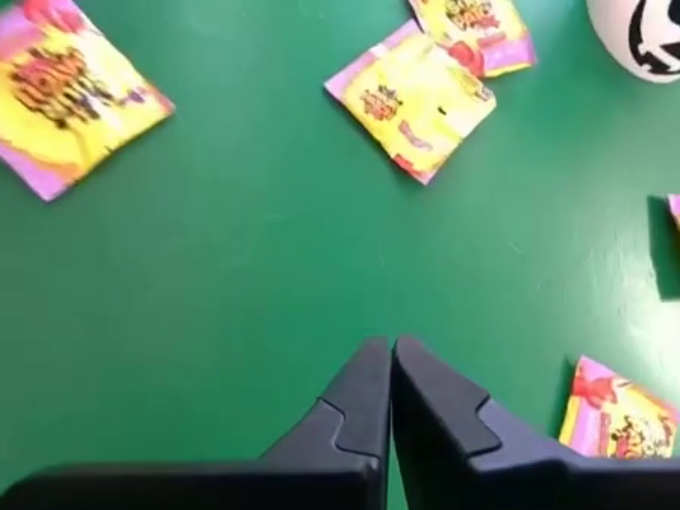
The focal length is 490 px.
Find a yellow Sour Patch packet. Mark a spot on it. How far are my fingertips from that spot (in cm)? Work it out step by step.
Where the fingertips would meet: pixel (396, 358), depth ~ 10.9 cm
Yellow Sour Patch packet: pixel (415, 97), depth ~ 28.9 cm
Forward = object depth - fingertip depth = 28.9 - 10.9 = 18.0 cm
Right of the fingertips ~ 2.9 cm
Down from the fingertips ~ -12.3 cm
Total distance = sqrt(forward**2 + right**2 + down**2) = sqrt(18.0**2 + 2.9**2 + (-12.3)**2) = 22.0 cm
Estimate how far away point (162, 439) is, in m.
0.21
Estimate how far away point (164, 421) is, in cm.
21.1
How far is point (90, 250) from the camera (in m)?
0.22
